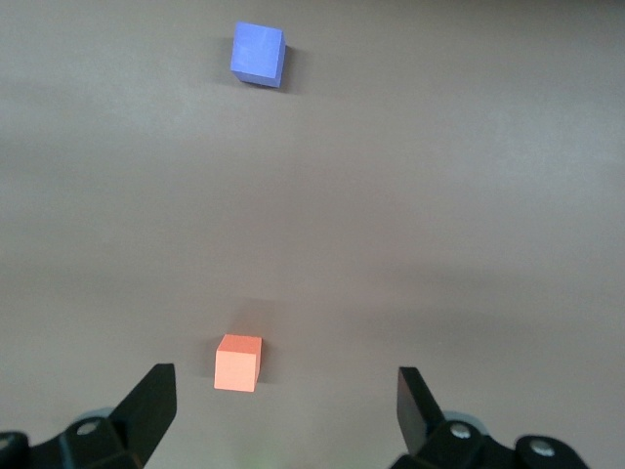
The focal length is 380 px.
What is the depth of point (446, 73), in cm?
54.7
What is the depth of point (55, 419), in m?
0.644
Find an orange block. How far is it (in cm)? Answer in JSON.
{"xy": [237, 357], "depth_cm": 56.8}
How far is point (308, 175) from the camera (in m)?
0.573
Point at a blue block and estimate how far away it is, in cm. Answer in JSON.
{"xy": [259, 48], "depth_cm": 48.5}
